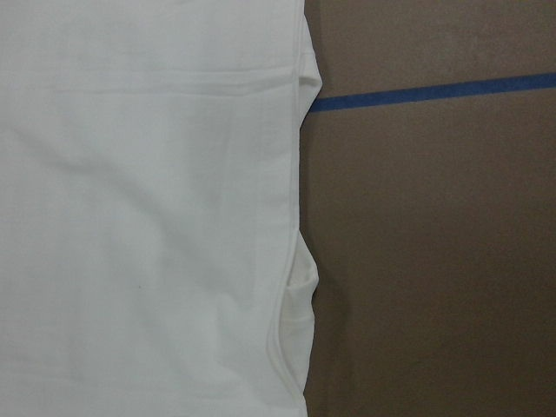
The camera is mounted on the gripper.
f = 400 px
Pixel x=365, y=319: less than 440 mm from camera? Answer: Yes.
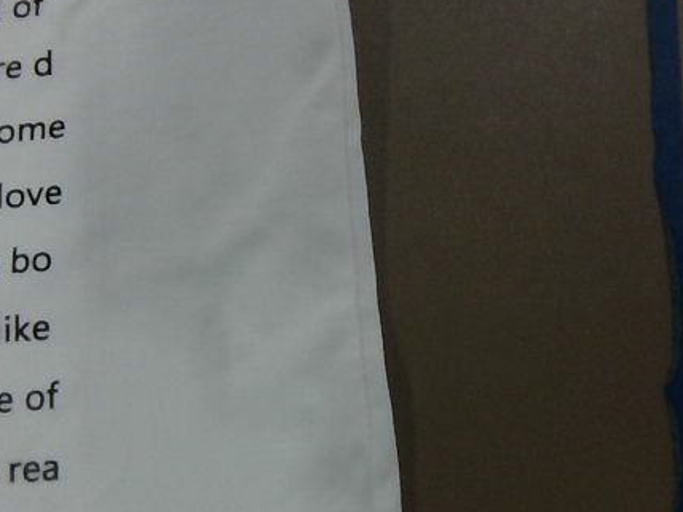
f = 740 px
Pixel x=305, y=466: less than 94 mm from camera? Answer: No.
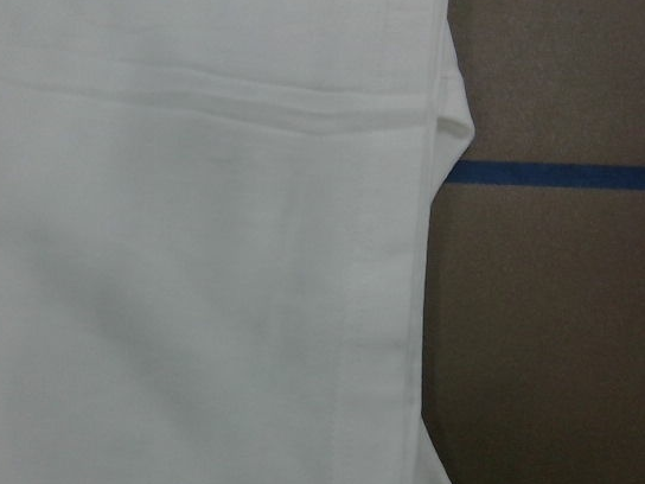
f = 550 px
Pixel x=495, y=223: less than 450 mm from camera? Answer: Yes.
